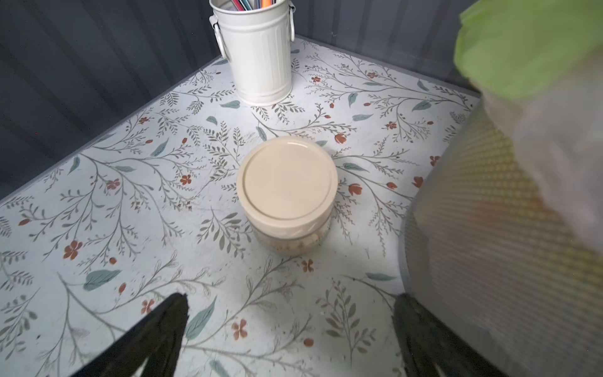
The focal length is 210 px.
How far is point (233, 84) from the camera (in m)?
0.35
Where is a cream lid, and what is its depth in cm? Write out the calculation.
Pixel: (287, 172)
Edge pixels: (273, 236), (298, 138)
Size in pixels = √((298 − 273)² + (236 − 138)²) = 101 px
Physical size ≈ 7.8 cm
Depth = focal length × physical size ÷ size in pixels = 210 × 7.8 ÷ 101 = 16.2 cm
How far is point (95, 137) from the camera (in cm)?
34.9
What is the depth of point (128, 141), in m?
0.30
